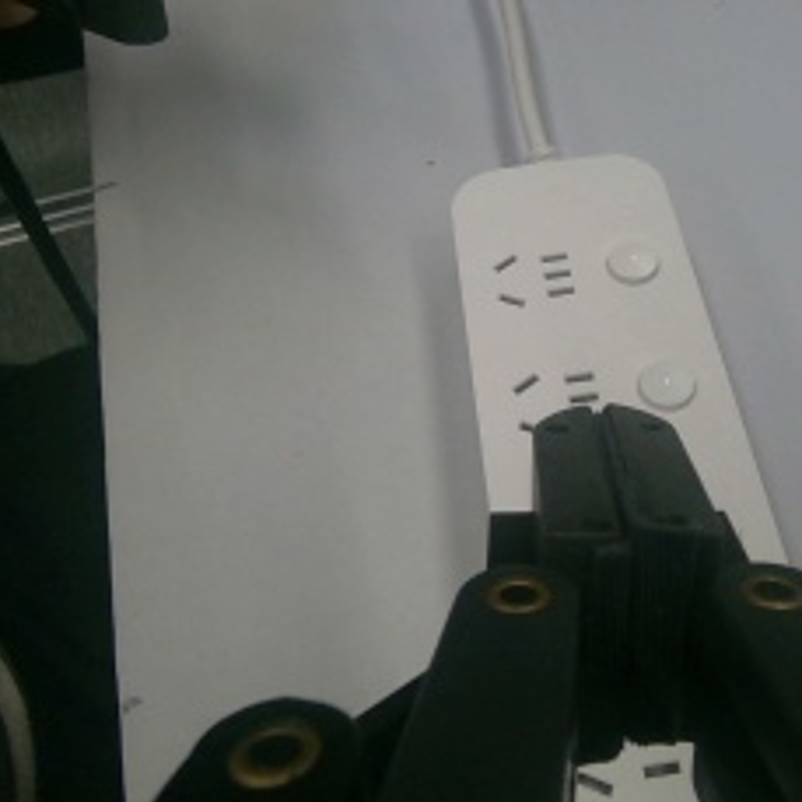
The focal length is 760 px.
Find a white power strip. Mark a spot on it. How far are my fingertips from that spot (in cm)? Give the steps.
Where the fingertips would meet: pixel (573, 464), depth: about 11.2 cm
White power strip: pixel (583, 306), depth: about 21.6 cm
Ahead = object depth - fingertip depth = 21.6 - 11.2 = 10.4 cm
Right of the fingertips: about 1.1 cm
Down from the fingertips: about -3.9 cm
Distance = sqrt(ahead^2 + right^2 + down^2) = sqrt(10.4^2 + 1.1^2 + (-3.9)^2) = 11.2 cm
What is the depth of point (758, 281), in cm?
25.7
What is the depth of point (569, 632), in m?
0.065
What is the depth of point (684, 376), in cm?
20.2
